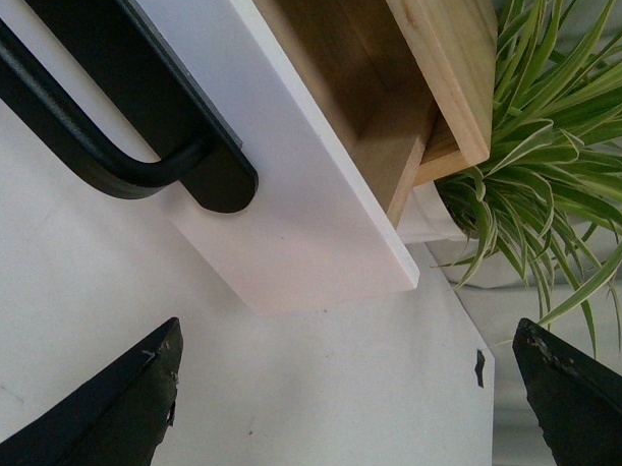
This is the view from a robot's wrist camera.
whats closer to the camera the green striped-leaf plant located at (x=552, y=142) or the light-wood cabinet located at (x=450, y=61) The light-wood cabinet.
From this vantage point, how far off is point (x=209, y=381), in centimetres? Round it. 29 cm.
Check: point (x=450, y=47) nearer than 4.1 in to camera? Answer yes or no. No.
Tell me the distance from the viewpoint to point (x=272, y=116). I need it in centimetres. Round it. 12 cm.
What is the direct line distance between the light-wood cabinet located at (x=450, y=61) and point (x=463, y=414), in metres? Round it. 0.55 m.
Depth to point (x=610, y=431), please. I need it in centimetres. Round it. 7 cm.
